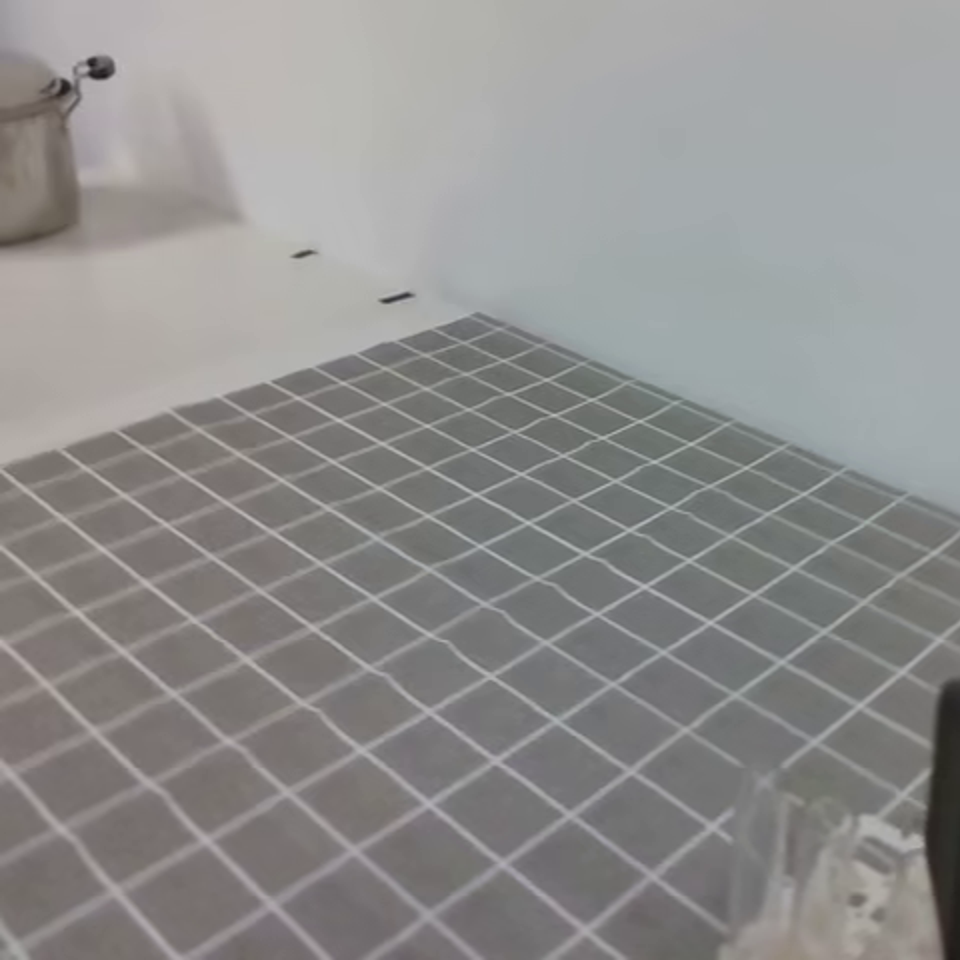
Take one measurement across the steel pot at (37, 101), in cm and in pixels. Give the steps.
Physical span ~ 14.1 cm
Edge pixels: (57, 231), (58, 79)
Span in the image = sqrt((58 - 57)**2 + (231 - 79)**2) = 152 px
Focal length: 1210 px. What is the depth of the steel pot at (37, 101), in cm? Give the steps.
Depth = focal length * physical span / span in the image = 1210 * 14.1 / 152 = 112.2 cm
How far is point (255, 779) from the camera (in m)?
0.531
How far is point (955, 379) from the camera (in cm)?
75.3
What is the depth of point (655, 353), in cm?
91.5
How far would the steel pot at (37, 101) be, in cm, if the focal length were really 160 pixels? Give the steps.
Depth = focal length * physical span / span in the image = 160 * 14.1 / 152 = 14.8 cm
